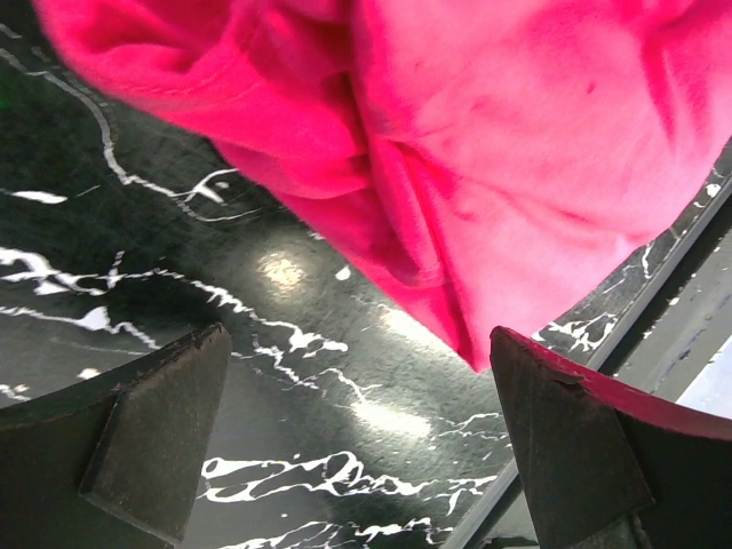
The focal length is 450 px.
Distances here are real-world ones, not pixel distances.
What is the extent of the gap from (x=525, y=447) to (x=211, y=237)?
11.1 cm

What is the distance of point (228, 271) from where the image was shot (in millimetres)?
148

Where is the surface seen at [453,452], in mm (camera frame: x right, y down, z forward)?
(51, 103, 262)

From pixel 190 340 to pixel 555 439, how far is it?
0.317ft

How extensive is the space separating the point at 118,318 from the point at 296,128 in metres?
0.087

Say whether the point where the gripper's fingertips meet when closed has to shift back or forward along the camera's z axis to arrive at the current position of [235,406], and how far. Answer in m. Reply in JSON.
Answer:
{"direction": "forward", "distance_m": 0.025}

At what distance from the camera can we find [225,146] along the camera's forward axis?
4.62 inches

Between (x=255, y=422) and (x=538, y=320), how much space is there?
125mm

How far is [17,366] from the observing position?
0.131 m

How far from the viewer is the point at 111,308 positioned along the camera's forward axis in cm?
13.6

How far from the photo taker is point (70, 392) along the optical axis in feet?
0.284

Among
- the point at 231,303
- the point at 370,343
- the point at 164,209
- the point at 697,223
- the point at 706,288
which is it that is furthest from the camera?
the point at 706,288

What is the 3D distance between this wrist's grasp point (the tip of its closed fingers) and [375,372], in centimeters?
5.8

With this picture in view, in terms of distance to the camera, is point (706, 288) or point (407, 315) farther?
point (706, 288)

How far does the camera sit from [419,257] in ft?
0.429

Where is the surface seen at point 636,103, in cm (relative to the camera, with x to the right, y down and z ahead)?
(8.3, -5.4, 13.7)

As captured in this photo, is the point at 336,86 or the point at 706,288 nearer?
the point at 336,86

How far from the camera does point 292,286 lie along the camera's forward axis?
16.2 cm

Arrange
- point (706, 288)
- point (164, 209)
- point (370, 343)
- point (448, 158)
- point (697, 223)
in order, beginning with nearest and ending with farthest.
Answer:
point (448, 158) → point (164, 209) → point (370, 343) → point (697, 223) → point (706, 288)

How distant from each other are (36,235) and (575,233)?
0.567ft

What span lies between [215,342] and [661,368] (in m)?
0.339

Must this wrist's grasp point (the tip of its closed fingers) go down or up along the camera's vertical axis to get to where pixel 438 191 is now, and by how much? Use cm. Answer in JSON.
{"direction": "up", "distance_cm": 4.3}

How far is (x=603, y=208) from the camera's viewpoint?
0.149 metres

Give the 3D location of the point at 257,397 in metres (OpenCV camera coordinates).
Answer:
(-0.044, 0.047, 0.178)

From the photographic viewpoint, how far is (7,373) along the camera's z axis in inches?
5.16

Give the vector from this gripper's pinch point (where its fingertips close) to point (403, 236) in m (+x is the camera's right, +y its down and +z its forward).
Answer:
(0.012, -0.031, -0.023)
